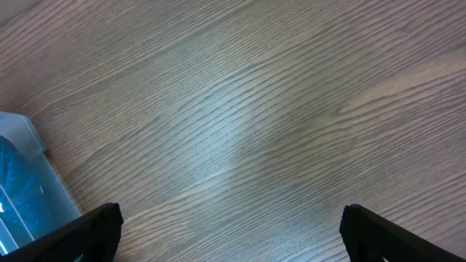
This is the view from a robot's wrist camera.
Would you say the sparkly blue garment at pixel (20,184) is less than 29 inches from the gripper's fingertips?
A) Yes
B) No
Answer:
A
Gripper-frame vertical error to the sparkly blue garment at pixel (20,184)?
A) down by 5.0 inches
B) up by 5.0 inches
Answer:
A
